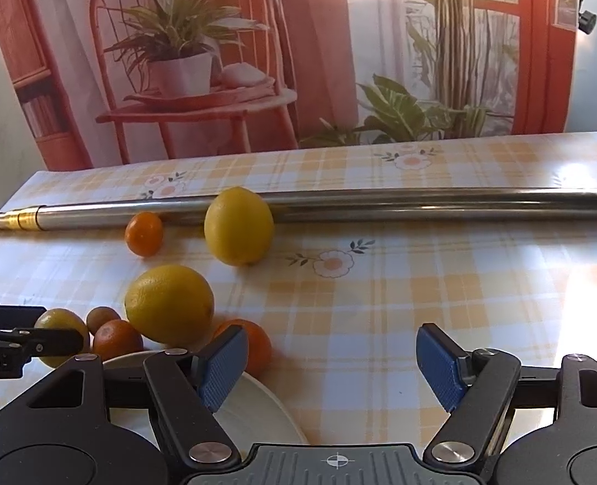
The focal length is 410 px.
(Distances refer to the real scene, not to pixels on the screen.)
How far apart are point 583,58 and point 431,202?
0.562 metres

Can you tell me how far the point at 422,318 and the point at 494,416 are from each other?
0.203m

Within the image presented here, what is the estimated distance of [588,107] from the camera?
1.891 feet

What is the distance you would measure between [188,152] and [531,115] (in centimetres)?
68.3

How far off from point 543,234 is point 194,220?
30.3cm

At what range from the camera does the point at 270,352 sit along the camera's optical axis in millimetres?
249

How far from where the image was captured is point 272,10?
0.618m

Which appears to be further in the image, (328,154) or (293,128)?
(293,128)

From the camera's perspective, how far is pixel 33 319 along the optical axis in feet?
0.888

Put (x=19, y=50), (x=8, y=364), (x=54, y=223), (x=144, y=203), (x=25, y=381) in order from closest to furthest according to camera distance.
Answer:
(x=8, y=364) < (x=25, y=381) < (x=144, y=203) < (x=54, y=223) < (x=19, y=50)

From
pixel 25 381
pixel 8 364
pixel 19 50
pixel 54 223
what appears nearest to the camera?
pixel 8 364

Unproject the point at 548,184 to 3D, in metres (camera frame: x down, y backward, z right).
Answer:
(-0.055, -0.342, 0.239)

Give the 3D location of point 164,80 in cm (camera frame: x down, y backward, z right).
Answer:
(-31.8, -74.5, -27.2)

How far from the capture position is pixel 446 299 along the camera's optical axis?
0.878 ft

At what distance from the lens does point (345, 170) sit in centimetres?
41.8

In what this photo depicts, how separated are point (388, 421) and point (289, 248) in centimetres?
16.9

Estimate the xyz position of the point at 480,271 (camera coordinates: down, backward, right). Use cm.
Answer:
(2.1, -28.0, 13.3)

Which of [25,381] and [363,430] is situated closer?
[363,430]

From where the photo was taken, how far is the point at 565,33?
1.646ft

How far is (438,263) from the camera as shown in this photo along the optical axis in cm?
29.5

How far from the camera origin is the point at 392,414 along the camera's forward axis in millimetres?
214

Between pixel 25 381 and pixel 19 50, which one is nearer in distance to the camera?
pixel 25 381

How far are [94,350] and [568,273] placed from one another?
13.60 inches
